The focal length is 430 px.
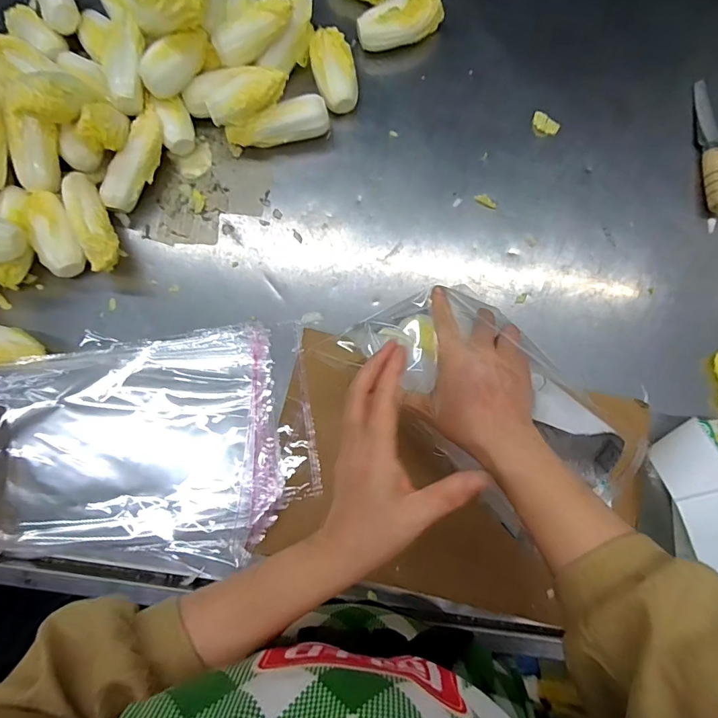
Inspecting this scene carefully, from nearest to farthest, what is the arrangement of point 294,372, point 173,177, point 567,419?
point 567,419 → point 294,372 → point 173,177

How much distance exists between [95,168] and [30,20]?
223mm

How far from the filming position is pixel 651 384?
515 mm

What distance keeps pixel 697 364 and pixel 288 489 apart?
519 millimetres

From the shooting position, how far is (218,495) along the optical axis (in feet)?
1.646

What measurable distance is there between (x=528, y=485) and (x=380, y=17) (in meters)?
0.620

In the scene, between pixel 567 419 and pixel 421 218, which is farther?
pixel 421 218

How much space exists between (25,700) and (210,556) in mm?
252

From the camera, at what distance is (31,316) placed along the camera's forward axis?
0.581 metres

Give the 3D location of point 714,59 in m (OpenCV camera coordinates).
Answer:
(0.506, -0.424, 0.599)

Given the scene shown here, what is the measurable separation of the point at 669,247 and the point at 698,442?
260mm

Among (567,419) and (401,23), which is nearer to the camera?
(567,419)

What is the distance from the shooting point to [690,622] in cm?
21.7

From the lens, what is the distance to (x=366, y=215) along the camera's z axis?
57.8cm

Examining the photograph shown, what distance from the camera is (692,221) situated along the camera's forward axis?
55.4cm

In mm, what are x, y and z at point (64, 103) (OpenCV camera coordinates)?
(-322, -281, 492)

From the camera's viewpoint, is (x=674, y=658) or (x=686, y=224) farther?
(x=686, y=224)

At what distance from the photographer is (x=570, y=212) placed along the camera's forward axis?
1.857ft

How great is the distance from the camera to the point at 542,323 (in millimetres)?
540

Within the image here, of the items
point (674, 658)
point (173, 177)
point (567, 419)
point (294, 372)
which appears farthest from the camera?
point (173, 177)

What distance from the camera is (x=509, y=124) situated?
596 millimetres

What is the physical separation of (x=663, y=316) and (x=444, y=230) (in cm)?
29.9

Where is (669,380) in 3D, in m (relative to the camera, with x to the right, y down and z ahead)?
(0.382, 0.026, 0.515)
